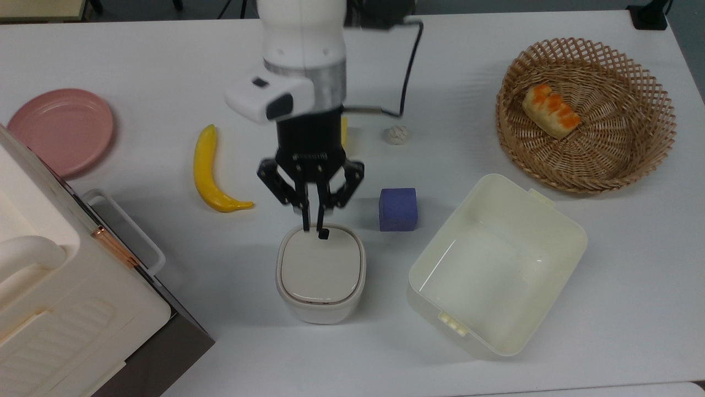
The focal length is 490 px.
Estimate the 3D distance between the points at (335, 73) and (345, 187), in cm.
15.0
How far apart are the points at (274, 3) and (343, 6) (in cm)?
6.7
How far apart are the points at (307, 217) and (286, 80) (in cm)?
20.8
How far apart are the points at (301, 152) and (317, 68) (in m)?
0.10
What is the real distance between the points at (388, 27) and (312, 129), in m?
0.15
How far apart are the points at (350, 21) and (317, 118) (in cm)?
12.2
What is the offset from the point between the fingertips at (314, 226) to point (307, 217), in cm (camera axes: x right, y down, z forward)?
-0.8, -1.3, -1.2
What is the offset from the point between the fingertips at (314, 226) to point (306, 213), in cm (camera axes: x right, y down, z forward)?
-0.8, -1.8, -2.1
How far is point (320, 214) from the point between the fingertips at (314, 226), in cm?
3.4
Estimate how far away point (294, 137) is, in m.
0.53
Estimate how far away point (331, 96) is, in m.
0.51
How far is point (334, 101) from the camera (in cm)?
51.4
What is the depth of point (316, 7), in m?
0.45
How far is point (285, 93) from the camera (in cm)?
47.9
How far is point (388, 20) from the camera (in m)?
0.55
